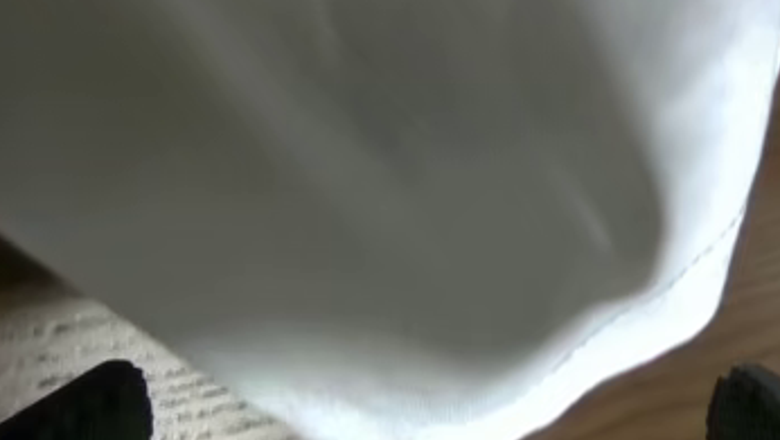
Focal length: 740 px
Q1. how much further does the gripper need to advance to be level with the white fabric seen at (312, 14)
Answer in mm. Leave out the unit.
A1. 35

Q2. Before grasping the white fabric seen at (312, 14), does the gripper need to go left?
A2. Yes.

